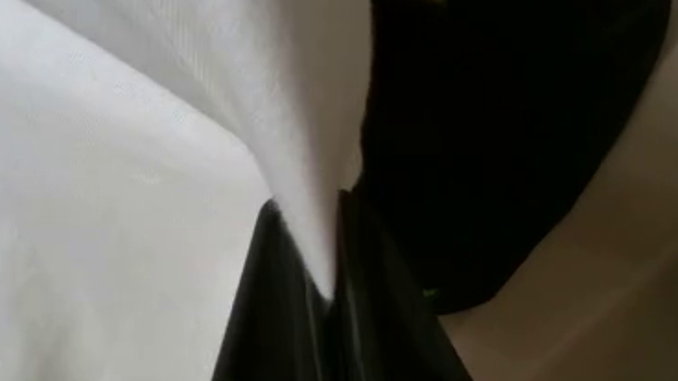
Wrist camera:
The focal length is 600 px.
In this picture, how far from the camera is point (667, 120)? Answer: approx. 517 mm
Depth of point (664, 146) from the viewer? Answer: approx. 530 mm
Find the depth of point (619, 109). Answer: approx. 470 mm
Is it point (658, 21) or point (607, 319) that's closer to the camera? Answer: point (658, 21)
